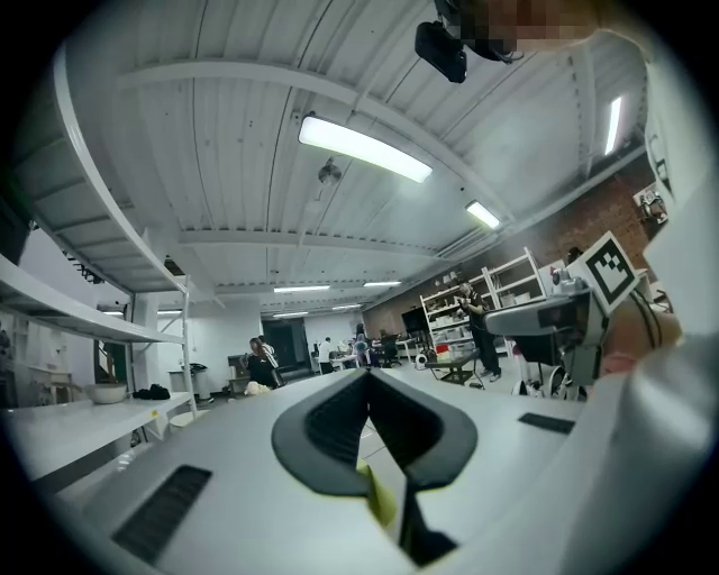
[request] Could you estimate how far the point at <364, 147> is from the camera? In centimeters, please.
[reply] Estimated at 105.8cm.
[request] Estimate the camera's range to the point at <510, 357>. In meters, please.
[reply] That's 2.663m.
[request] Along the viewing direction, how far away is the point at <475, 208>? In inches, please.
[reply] Close to 79.4in.
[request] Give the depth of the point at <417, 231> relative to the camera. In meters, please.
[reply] Somewhere near 3.117m.
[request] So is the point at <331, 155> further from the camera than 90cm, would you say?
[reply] yep
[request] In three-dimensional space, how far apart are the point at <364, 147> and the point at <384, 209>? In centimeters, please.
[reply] Estimated: 132.5cm.
